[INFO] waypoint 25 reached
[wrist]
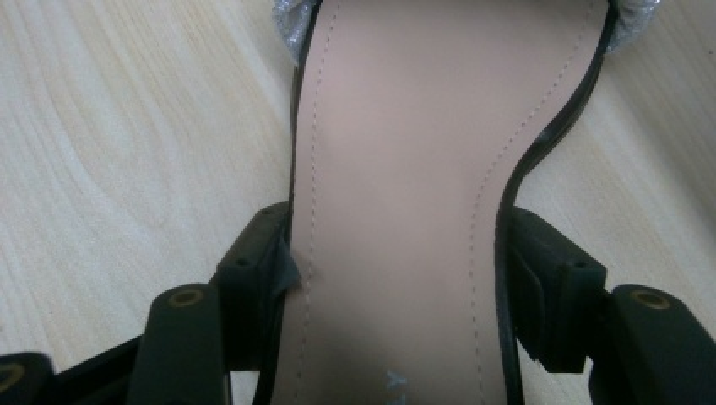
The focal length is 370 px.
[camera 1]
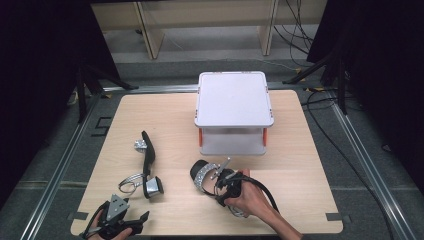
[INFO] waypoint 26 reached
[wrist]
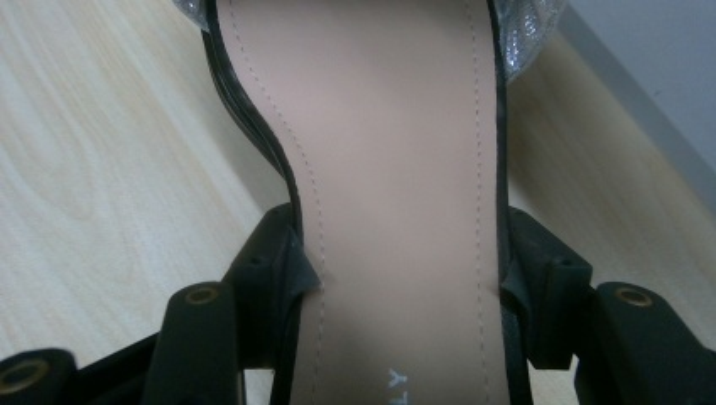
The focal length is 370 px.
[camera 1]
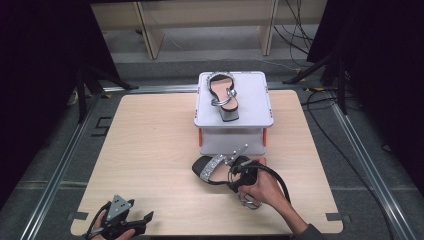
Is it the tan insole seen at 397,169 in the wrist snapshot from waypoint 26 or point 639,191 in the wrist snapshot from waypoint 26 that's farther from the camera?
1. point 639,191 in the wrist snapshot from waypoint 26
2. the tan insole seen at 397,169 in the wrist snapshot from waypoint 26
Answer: 1
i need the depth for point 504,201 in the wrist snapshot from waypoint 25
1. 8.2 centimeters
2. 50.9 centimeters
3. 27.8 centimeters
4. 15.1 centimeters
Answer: 1
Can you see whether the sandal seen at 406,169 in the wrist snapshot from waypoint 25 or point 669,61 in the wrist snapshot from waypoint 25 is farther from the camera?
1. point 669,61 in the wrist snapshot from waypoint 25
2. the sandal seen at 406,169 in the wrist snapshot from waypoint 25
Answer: 1
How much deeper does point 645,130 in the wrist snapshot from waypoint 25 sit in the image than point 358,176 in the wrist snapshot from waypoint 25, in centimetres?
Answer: 2.5 centimeters.
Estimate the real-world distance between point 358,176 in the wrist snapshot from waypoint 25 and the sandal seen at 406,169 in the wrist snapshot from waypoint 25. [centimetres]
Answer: 1.1 centimeters.
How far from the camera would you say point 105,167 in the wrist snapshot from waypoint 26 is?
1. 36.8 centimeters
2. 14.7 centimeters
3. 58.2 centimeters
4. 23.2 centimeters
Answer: 2
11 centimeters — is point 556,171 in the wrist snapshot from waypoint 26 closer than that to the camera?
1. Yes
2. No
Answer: 2
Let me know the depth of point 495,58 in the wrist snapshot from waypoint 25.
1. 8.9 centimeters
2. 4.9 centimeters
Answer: 1
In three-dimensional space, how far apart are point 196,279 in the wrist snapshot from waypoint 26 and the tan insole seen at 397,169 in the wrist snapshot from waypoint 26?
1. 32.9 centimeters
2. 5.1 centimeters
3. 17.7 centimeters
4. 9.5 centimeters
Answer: 4
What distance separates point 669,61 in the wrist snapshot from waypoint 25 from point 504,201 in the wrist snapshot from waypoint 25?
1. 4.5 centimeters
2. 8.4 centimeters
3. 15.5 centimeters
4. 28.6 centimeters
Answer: 2
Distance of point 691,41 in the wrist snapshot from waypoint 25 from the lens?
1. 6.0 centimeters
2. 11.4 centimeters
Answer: 2
